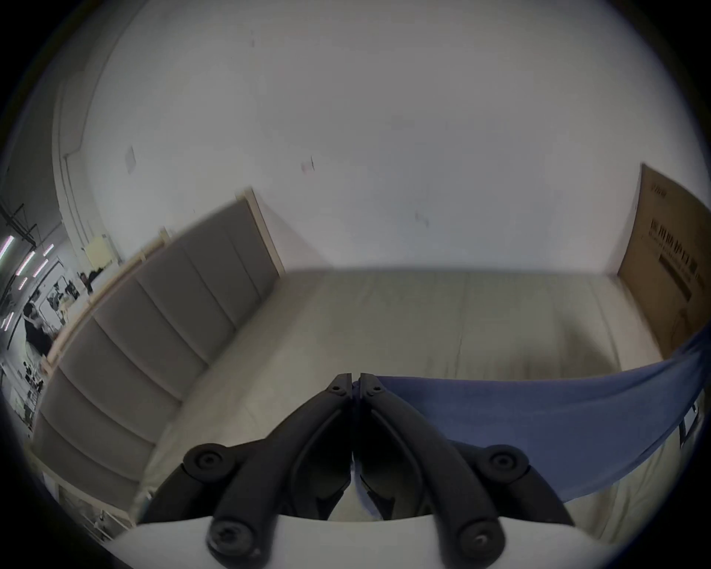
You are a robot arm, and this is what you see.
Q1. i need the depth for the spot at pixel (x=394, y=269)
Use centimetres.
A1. ~68.2 cm.

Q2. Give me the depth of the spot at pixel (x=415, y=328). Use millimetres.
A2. ~475 mm.

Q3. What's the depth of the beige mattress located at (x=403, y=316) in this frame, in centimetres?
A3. ~51.2 cm.

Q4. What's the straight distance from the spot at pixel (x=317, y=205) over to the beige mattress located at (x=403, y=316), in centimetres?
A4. ~45.3 cm.

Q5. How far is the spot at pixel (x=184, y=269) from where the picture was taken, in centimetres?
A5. ~45.4 cm.

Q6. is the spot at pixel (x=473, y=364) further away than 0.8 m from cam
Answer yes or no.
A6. No.

